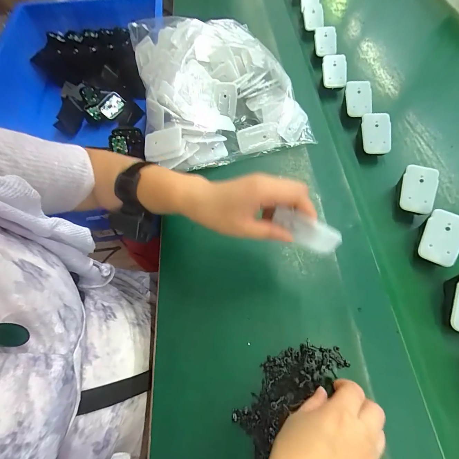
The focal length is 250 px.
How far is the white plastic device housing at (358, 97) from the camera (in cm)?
43.8
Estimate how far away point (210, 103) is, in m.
0.419
